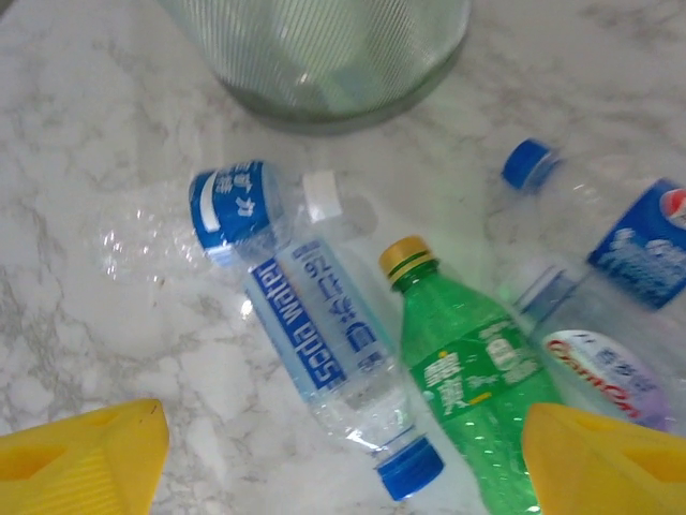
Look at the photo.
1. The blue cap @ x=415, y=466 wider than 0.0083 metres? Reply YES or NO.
YES
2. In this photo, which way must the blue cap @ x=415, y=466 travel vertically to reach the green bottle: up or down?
up
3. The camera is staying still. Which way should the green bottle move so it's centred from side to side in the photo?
left
